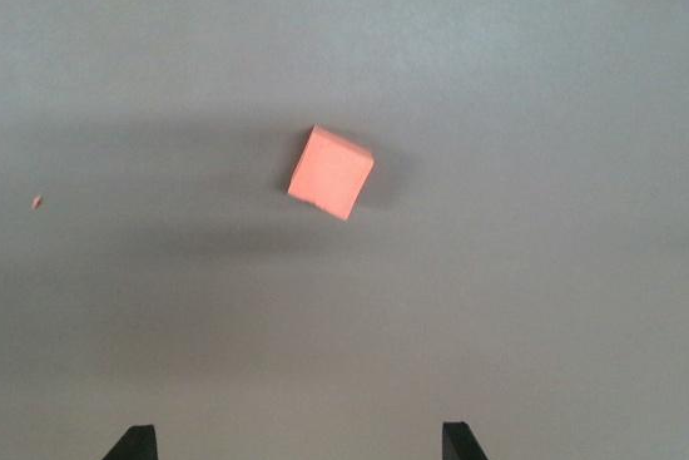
For the fingers to line up with the orange block @ [333, 168], the hand should shift 15 mm to the right.
The gripper's vertical error to the orange block @ [333, 168], expressed in its own frame, is 106 mm up.
